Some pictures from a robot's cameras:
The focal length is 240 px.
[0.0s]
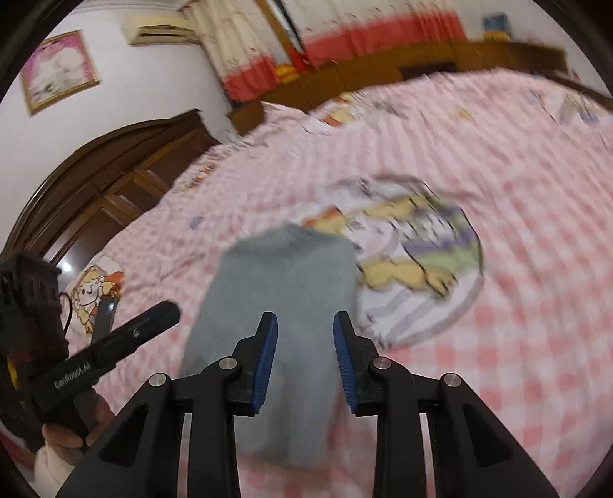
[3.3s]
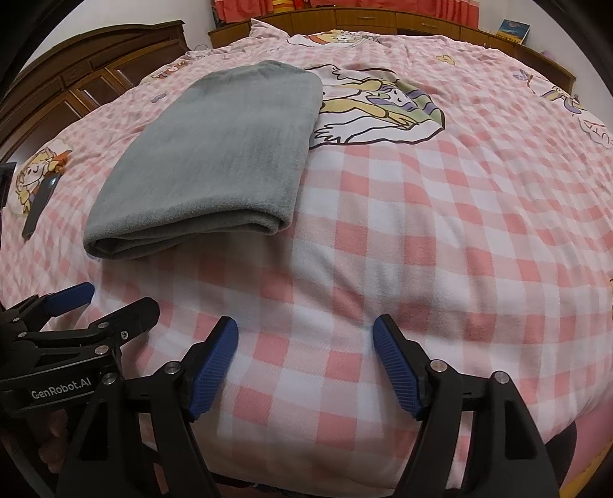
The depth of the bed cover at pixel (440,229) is 111 millimeters.
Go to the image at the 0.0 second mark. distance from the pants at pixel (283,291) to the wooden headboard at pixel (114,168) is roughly 1344 millimeters
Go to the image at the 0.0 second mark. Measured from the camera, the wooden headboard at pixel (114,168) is 920 millimeters away.
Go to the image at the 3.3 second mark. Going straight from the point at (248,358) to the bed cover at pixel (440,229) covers 117 millimeters.
